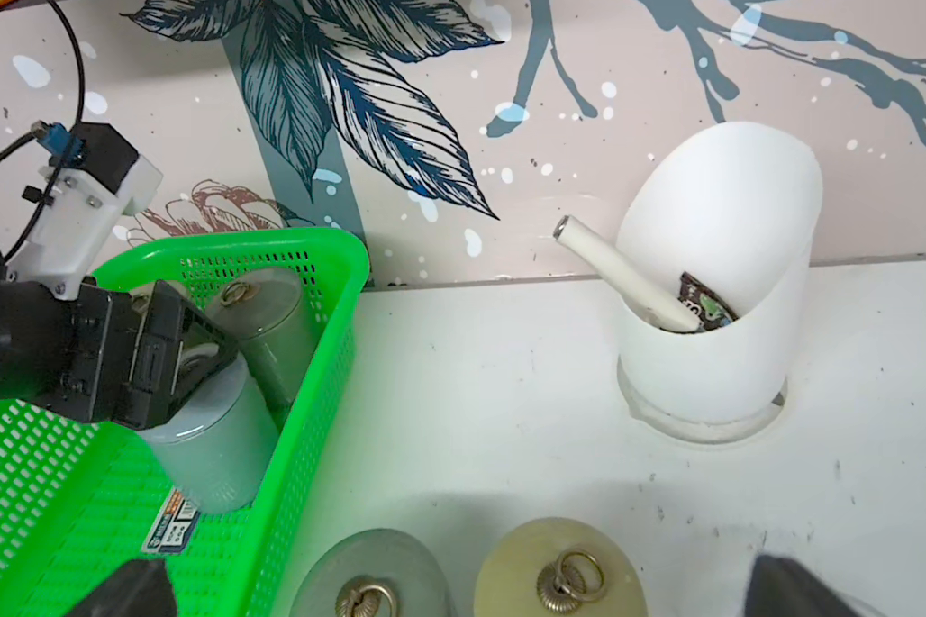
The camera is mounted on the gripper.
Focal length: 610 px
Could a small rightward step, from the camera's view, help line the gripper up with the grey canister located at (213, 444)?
No.
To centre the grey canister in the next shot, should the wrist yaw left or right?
Left.
